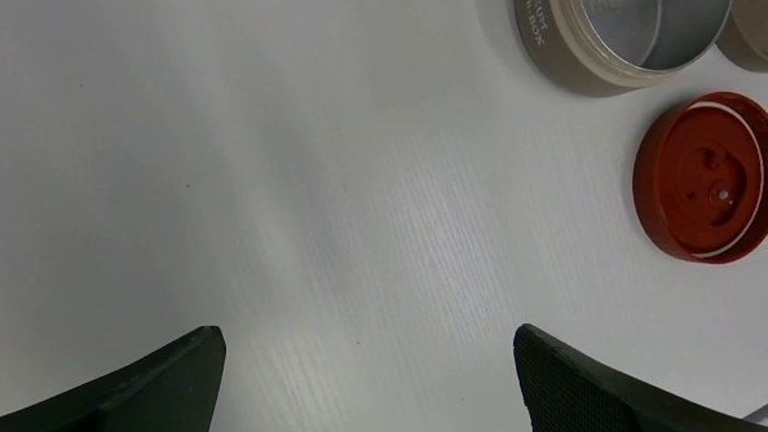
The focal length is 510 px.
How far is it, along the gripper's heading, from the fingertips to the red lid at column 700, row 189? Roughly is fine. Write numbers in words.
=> nineteen centimetres
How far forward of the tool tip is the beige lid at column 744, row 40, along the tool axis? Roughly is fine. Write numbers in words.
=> twenty-six centimetres
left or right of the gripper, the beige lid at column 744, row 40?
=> right
